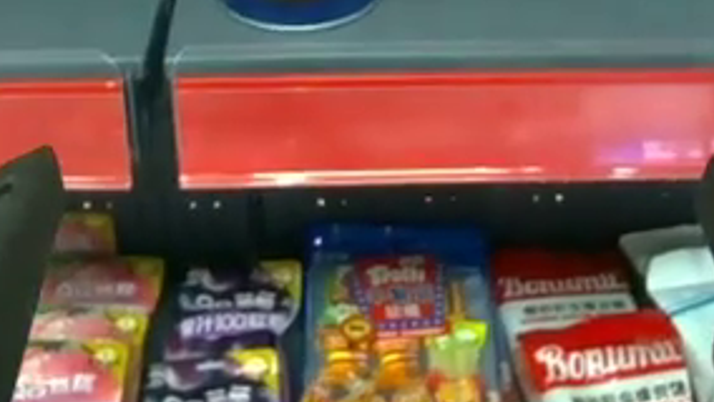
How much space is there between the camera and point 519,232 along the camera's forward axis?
778mm

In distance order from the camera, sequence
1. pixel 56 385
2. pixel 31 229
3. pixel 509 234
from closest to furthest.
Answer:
pixel 31 229
pixel 56 385
pixel 509 234

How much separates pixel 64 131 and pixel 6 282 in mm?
205

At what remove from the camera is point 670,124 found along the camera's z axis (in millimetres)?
301

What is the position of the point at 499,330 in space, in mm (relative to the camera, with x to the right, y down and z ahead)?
(119, 109, 696)

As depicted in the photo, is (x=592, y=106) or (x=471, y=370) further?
(x=471, y=370)

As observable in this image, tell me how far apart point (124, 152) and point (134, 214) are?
463mm

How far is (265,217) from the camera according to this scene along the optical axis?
741 millimetres

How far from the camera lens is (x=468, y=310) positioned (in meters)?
0.69

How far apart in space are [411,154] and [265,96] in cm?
5.6

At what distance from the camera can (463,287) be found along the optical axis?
70.8 cm

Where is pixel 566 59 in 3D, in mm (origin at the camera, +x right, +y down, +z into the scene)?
(74, -50, 295)

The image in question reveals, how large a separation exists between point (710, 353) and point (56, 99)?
1.812 ft

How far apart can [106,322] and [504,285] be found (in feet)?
1.13

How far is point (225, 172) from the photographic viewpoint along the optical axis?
29.7cm

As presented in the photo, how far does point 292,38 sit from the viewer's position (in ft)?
0.99

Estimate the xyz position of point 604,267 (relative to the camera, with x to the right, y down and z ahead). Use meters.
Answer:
(0.218, 0.059, 0.737)

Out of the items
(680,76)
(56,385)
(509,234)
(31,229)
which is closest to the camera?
(31,229)

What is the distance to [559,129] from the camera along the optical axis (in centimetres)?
29.9

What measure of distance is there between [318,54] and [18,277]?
0.20 metres

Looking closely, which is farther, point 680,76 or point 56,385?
point 56,385

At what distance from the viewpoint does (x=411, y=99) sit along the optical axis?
0.955ft
